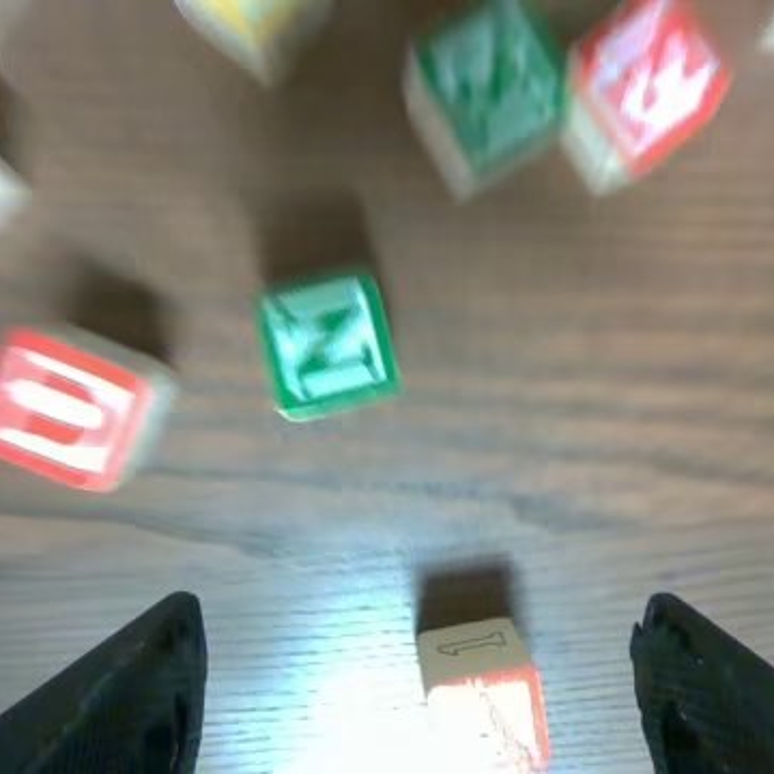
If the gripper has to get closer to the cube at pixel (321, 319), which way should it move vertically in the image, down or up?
up
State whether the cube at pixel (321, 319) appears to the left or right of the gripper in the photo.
left
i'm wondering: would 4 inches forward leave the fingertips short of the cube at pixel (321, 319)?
No.
